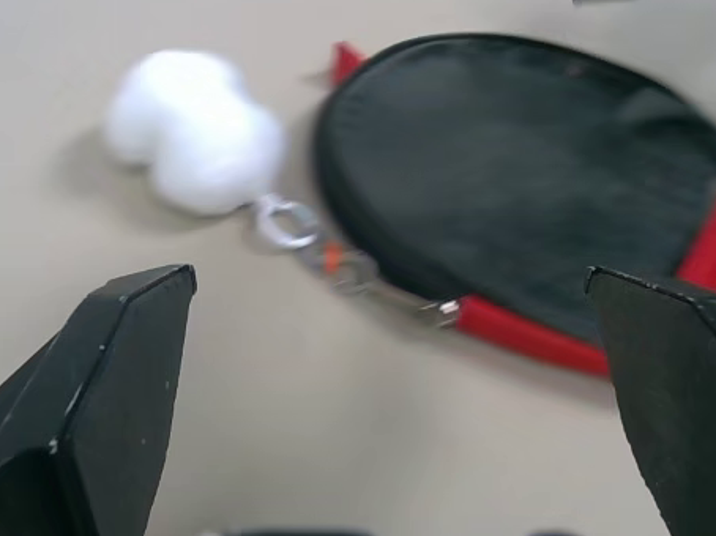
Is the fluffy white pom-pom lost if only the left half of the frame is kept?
no
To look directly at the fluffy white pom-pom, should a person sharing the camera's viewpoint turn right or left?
left
